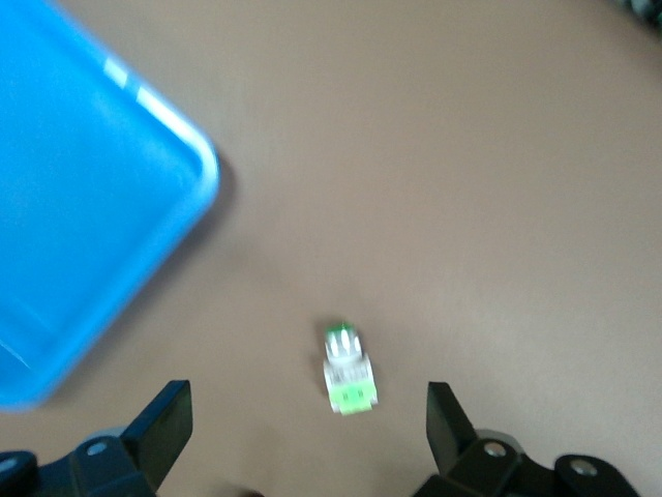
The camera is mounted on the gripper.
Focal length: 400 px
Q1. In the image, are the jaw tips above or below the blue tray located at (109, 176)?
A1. In the image, the jaw tips are below the blue tray located at (109, 176).

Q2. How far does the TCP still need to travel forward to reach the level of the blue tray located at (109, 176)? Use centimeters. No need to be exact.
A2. Close to 17 centimeters.

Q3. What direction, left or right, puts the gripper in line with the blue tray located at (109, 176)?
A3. Left.

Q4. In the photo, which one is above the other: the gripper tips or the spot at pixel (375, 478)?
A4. In the photo, the gripper tips are above the spot at pixel (375, 478).

